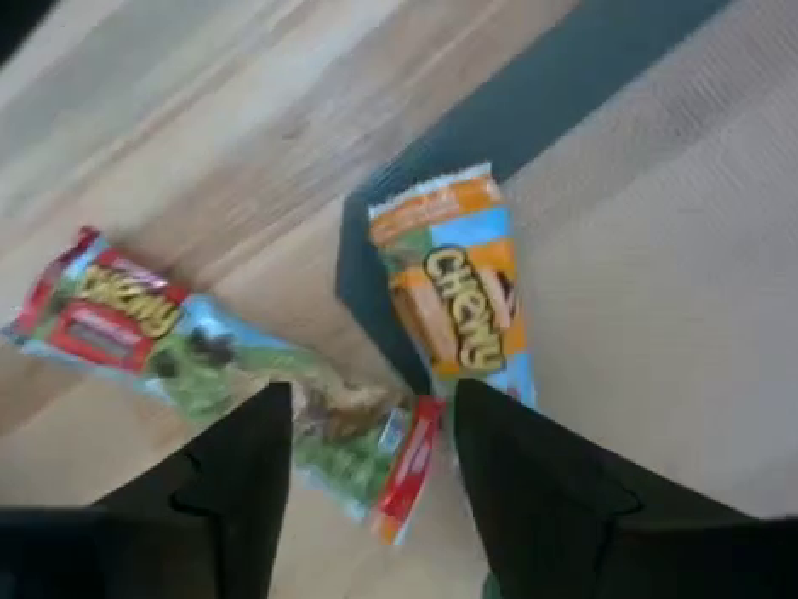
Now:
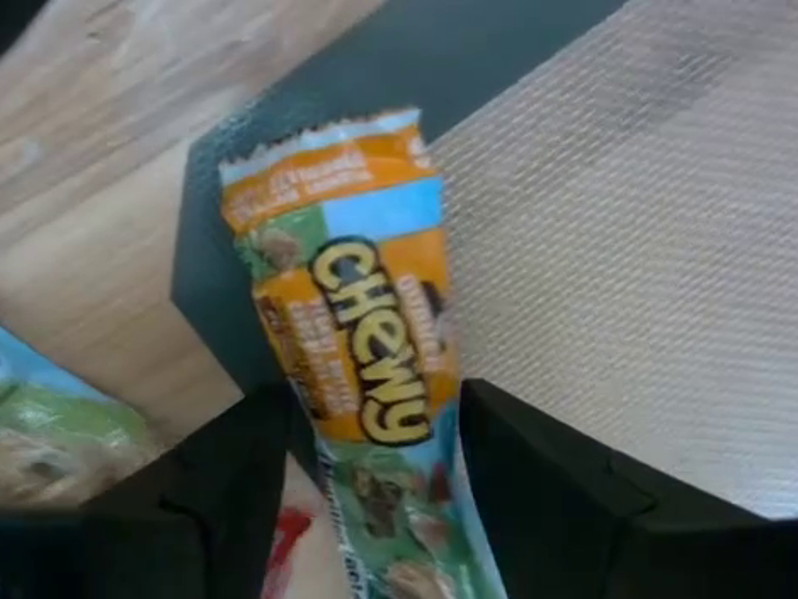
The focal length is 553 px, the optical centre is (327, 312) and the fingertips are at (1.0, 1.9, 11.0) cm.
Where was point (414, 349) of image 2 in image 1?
[491, 313]
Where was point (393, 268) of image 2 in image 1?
[476, 263]
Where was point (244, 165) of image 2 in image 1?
[381, 206]
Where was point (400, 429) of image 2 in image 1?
[483, 363]
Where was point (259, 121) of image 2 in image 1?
[390, 178]
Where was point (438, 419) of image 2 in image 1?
[508, 359]
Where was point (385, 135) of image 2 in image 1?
[469, 181]
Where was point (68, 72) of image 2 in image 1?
[272, 160]
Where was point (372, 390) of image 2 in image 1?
[465, 340]
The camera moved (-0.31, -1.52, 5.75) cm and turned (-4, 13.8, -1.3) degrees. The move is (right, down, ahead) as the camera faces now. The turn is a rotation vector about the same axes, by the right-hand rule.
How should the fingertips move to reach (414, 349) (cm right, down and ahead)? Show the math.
Same point in image 1: (491, 313)
Lens distortion: small
Corrected for the turn = (491, 313) rotated by (4, -13.8, 1.3) degrees = (354, 277)
Disparity in y = 277 − 349 = -72 px
Pixels from centre = 277 − 312 = -35 px
Depth = (focal length × move down − pixels from centre × move ahead) ÷ disparity = (553 × (-1.52) − (-35) × 5.75) ÷ (-72) = (-840.56 − (-201.25)) ÷ (-72) = -639.31 ÷ (-72) = 8.9 cm
Right of the camera = (x − centre x) × depth ÷ focal length = (414 − 327) × 8.9 ÷ 553 = 1.4 cm
Down from the camera = (y − centre y) × depth ÷ focal length = (349 − 312) × 8.9 ÷ 553 = 0.6 cm
From the fingertips = (right, down, depth) − fingertips = (1.4, 0.6, 8.9) − (1.0, 1.9, 11.0) = (0.4, -1.3, -2.1) cm
Would closing now pinch that exact spot? no
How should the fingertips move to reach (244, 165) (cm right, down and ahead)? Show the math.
Same point in image 1: (381, 206)
Lens distortion: small, but there's too little parallax to triangulate reliably
Depth by eye ≈ 9.5 cm
Right of the camera = (x − centre x) × depth ÷ focal length = (244 − 327) × 9.5 ÷ 553 = -1.4 cm
Down from the camera = (y − centre y) × depth ÷ focal length = (165 − 312) × 9.5 ÷ 553 = -2.5 cm
From the fingertips = (right, down, depth) − fingertips = (-1.4, -2.5, 9.5) − (1.0, 1.9, 11.0) = (-2.4, -4.4, -1.5) cm
Would closing now pinch that exact spot? no
